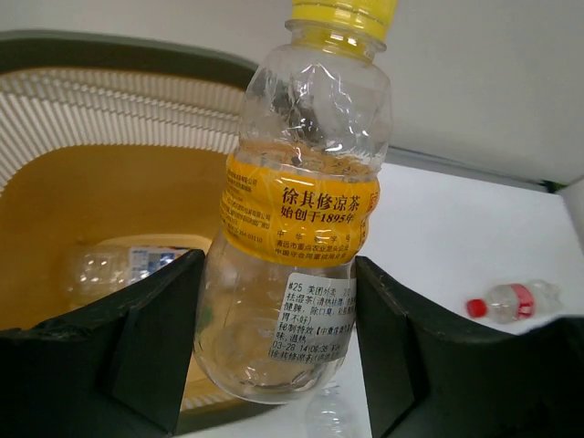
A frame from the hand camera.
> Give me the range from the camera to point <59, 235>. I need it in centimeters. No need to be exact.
36 centimeters
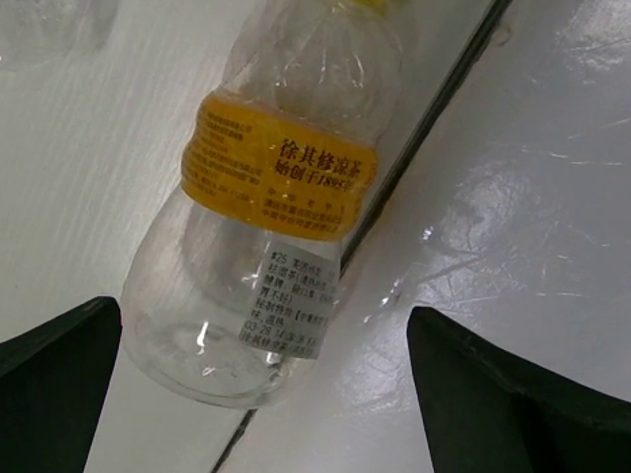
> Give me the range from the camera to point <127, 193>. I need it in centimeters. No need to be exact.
20 centimeters
